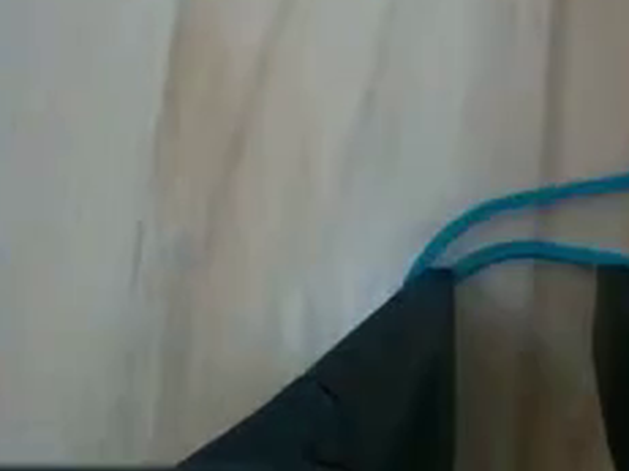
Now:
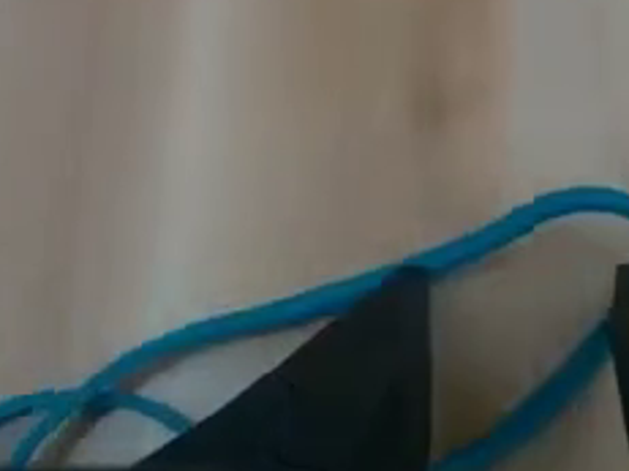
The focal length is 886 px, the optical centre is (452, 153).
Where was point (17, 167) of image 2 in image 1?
out of view
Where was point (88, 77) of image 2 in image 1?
out of view
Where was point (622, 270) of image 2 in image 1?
on the gripper
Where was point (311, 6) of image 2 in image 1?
out of view
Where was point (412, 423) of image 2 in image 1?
on the gripper
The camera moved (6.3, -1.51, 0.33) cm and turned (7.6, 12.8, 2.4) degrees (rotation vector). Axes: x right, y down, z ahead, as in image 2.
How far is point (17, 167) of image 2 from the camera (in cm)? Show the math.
Same point in image 1: out of view, so can't triangulate
Estimated depth ≈ 11.5 cm
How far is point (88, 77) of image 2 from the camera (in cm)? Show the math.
Same point in image 1: out of view, so can't triangulate
Estimated depth ≈ 12.0 cm
